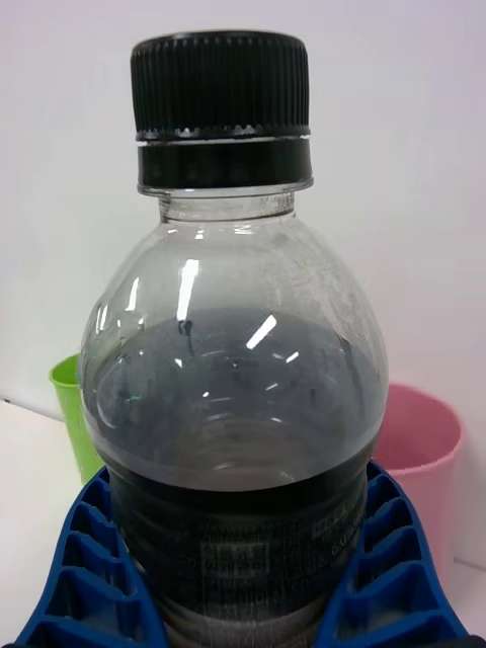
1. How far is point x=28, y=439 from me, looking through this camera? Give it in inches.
32.2 inches
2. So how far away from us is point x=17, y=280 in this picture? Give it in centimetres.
79.8 centimetres
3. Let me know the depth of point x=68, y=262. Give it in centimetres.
69.3 centimetres
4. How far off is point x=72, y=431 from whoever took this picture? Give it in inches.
21.7 inches
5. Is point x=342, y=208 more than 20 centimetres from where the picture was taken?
Yes
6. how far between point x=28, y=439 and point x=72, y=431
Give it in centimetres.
34.6 centimetres
